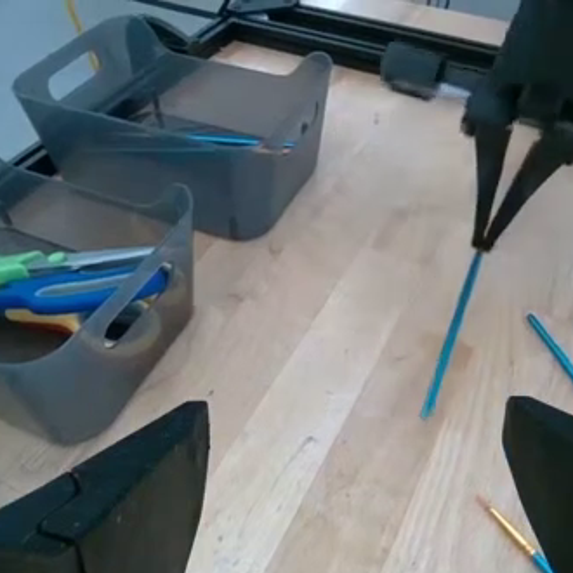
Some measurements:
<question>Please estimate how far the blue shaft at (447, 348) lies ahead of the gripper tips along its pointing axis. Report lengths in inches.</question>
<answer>8.3 inches</answer>
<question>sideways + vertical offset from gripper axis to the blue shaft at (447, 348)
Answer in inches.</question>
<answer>right: 3.0 inches, then down: 3.0 inches</answer>
